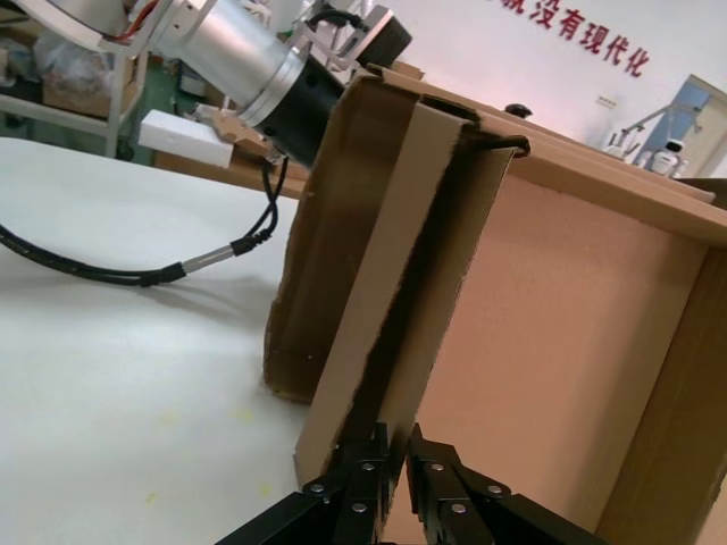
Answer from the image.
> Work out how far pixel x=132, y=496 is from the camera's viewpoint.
0.242 meters
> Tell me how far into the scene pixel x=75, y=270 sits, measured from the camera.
0.374 meters
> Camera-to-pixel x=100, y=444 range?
0.260 meters
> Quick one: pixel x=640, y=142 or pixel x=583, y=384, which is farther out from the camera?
pixel x=640, y=142
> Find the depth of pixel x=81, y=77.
1.346 meters
